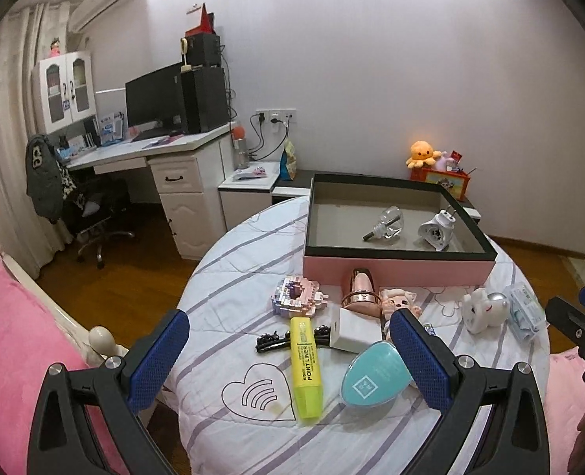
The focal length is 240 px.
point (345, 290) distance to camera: 26.8 cm
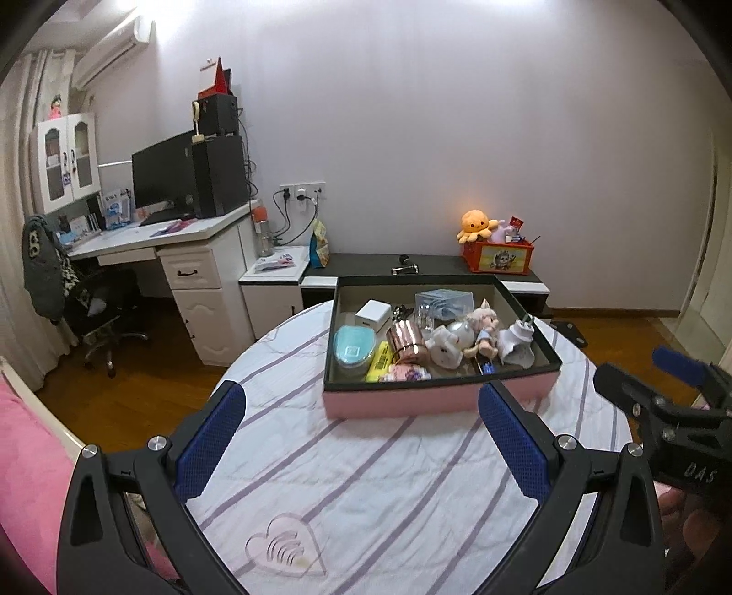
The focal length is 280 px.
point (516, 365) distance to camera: 34.8 cm
